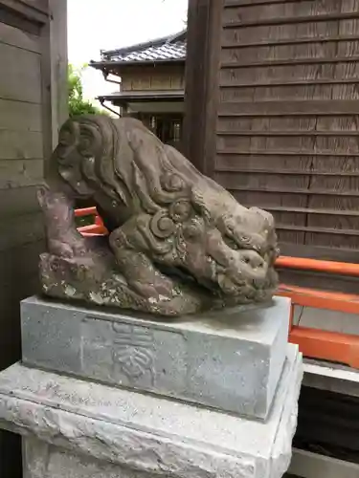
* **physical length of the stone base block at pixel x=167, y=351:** 0.72 m
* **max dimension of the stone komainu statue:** 0.70 m
